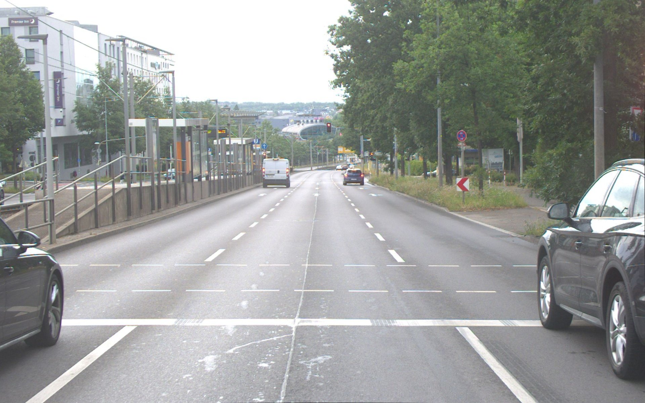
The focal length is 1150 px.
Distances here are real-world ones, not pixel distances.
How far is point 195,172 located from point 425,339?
37.1 meters

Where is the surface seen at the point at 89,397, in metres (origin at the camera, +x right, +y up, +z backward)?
(-1.59, -1.37, -7.93)

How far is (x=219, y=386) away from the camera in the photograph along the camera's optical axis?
329 inches

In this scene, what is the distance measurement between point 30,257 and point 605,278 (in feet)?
14.8

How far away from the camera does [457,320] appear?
1223 centimetres

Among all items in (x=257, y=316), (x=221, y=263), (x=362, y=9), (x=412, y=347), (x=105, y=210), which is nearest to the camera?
(x=412, y=347)

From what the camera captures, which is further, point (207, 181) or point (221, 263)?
point (207, 181)

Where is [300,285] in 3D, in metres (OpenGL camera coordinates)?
(-0.27, -1.19, -15.65)

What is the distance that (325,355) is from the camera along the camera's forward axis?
32.3 feet

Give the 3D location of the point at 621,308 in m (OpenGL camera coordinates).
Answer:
(2.28, -0.83, -8.69)

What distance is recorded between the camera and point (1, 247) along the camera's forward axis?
8793 mm

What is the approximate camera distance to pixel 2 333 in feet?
27.2

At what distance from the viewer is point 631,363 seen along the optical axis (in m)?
8.52

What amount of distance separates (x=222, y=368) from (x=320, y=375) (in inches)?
30.5

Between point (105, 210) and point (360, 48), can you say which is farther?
point (360, 48)

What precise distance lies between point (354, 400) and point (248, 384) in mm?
947

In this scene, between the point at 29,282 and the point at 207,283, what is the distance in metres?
7.35

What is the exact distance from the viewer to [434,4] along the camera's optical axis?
51074 mm

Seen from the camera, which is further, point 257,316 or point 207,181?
point 207,181

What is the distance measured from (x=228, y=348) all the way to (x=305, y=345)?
684 mm

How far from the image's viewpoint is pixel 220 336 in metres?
10.8

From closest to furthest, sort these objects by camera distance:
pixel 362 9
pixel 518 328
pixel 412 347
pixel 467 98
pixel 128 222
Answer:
pixel 412 347
pixel 518 328
pixel 128 222
pixel 467 98
pixel 362 9

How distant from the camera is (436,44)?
45.1 m
